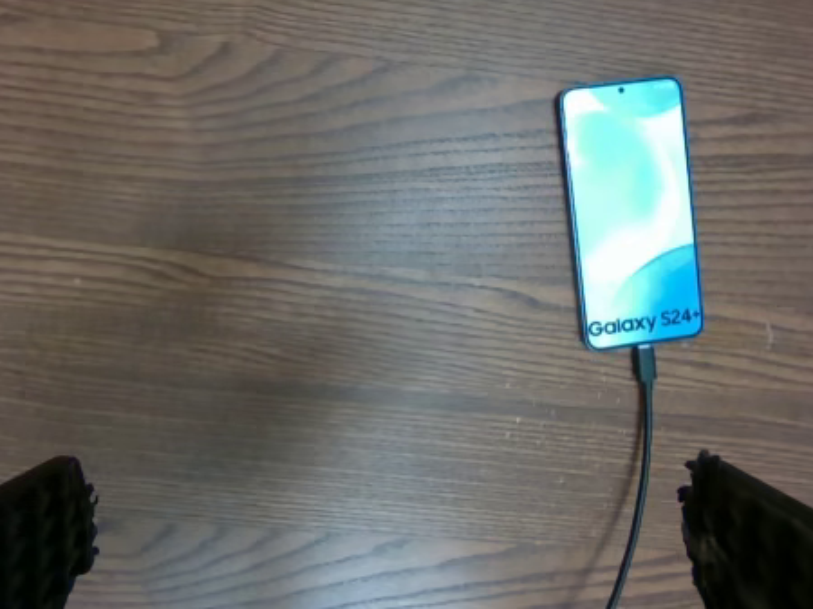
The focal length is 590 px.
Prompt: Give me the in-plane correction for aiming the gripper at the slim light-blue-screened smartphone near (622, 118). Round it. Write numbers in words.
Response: fifteen centimetres right, one centimetre up

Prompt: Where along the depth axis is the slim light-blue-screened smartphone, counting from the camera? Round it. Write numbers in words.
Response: thirty-four centimetres

